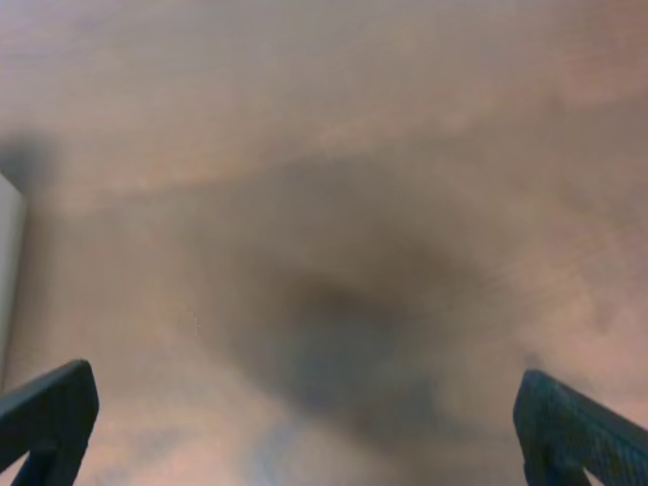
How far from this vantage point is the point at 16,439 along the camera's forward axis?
6.9cm

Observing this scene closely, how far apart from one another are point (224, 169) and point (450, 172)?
0.17 m

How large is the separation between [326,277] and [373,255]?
3.6 cm

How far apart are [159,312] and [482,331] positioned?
0.673 ft

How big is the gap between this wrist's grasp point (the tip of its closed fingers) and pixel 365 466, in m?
0.17

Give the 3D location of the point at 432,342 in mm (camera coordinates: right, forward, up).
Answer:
(66, 271, -60)

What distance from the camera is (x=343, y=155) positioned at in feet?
1.13

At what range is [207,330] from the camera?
27.6 centimetres

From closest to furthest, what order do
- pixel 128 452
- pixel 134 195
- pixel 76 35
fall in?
pixel 128 452, pixel 134 195, pixel 76 35

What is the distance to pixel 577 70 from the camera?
0.39 metres

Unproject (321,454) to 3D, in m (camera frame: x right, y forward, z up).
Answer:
(-0.001, 0.240, -0.116)

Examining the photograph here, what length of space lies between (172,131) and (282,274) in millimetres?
167

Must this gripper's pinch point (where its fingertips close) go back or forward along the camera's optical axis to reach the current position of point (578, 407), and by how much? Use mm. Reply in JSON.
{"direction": "back", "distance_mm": 17}

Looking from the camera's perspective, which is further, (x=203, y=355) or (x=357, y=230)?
(x=357, y=230)

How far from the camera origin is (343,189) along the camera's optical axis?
329 mm

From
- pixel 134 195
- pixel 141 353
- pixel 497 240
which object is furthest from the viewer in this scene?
pixel 134 195

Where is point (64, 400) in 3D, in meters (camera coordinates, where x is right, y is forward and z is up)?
(-0.051, 0.083, -0.031)

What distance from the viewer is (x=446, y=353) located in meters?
0.27

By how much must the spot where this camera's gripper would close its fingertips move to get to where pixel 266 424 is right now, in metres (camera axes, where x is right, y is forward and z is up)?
(-0.028, 0.153, -0.069)

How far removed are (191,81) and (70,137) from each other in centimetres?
11.5

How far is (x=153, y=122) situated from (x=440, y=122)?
242 mm

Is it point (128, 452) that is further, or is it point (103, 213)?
point (103, 213)

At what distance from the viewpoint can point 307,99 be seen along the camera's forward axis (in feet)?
1.24

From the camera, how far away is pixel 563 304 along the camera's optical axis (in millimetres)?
282

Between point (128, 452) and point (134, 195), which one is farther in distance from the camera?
point (134, 195)

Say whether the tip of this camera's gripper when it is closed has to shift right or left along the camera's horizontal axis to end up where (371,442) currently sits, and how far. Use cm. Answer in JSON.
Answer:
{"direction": "right", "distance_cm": 3.1}

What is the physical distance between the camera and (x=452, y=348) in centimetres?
26.9
